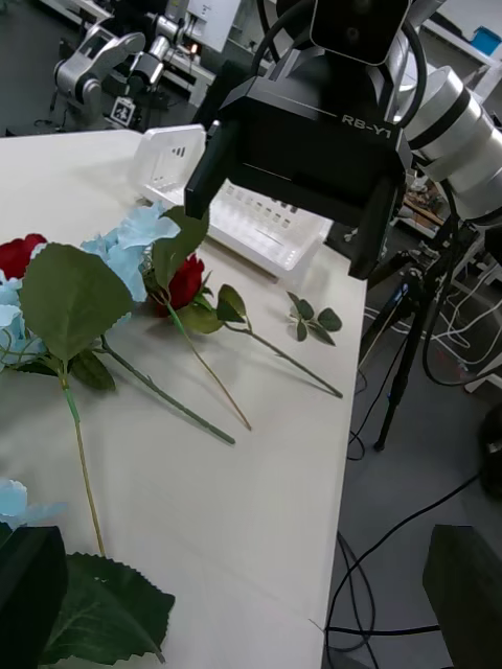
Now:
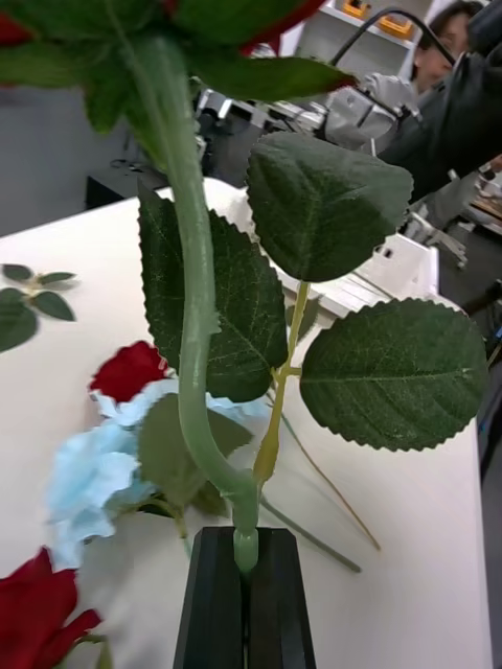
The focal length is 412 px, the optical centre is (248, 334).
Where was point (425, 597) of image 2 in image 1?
[287, 465]
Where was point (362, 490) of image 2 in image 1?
[244, 388]
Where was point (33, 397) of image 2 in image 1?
out of view
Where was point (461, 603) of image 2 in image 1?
[317, 471]
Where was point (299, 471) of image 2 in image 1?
[187, 368]
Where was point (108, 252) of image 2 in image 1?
[15, 175]
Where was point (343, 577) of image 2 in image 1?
[216, 445]
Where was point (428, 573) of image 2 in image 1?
[293, 449]
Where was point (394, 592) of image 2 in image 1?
[261, 459]
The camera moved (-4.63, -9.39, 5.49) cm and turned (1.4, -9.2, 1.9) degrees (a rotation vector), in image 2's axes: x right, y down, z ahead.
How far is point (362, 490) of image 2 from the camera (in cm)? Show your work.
In image 1: (244, 388)
Lens distortion: small
Without the rotation = (244, 388) rotated by (-1.4, 9.2, -1.9) degrees = (313, 398)
Parallax in y = 398 − 490 = -92 px
Pixels from centre = 398 − 334 = 64 px
Depth = (focal length × move down − pixels from centre × move ahead) / parallax = (412 × (-9.39) − 64 × 5.49) / (-92) = (-3868.68 − 351.36) / (-92) = -4220.04 / (-92) = 45.9 cm
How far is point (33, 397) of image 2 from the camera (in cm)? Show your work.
In image 1: out of view, so can't triangulate
Depth ≈ 40.0 cm
